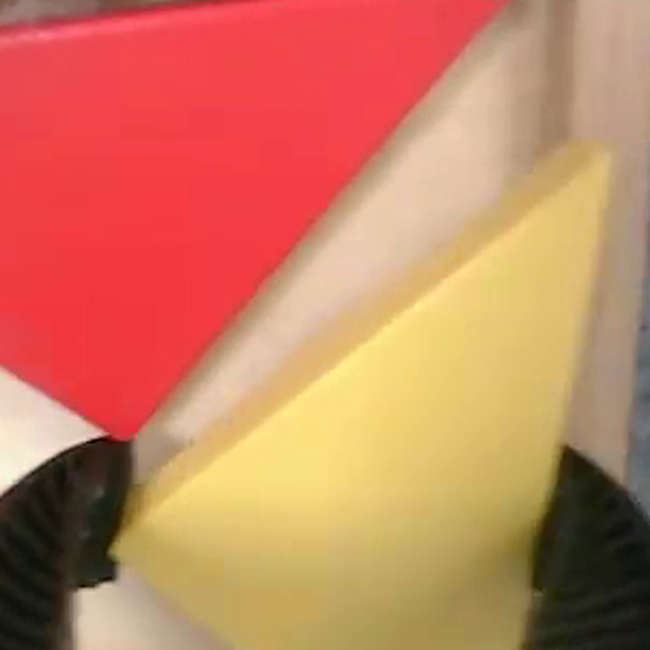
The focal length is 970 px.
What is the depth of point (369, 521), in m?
0.111
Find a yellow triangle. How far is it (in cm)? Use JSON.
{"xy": [399, 549], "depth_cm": 11.3}
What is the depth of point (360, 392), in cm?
10.5
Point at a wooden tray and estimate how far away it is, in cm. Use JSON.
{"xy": [625, 11], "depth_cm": 10.2}
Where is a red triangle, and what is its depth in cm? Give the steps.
Pixel: (46, 162)
Opposite edges: (41, 25), (88, 418)
Apparent size = √((88 - 41)² + (418 - 25)²) = 396 px
Real size ≈ 4.5 cm
Distance from the camera = focal length · real size / apparent size = 970 · 4.5 / 396 = 11.0 cm
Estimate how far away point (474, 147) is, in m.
0.113
